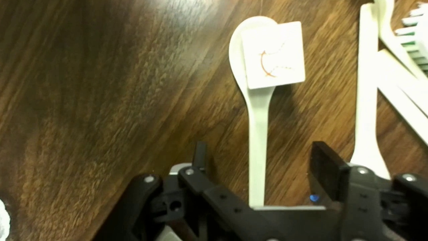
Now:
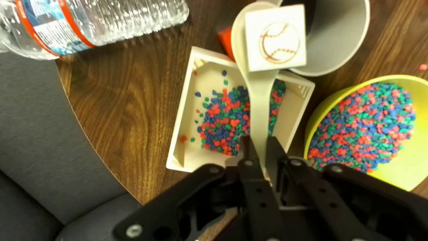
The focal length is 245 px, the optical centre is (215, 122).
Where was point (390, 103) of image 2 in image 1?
out of view
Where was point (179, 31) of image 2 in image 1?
out of view
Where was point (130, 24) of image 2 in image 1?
out of view
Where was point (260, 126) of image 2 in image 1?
moved
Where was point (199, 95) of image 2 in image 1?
out of view
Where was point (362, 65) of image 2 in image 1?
out of view
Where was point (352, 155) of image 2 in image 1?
out of view
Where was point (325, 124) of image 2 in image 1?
out of view
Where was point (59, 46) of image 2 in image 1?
out of view
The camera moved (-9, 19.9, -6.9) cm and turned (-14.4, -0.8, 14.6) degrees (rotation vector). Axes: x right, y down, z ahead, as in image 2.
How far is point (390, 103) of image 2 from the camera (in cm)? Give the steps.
Match in image 1: out of view, so can't triangulate
Depth by eye ≈ 30.5 cm
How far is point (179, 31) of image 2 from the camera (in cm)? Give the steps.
Match in image 1: out of view, so can't triangulate
Depth by eye ≈ 28.1 cm
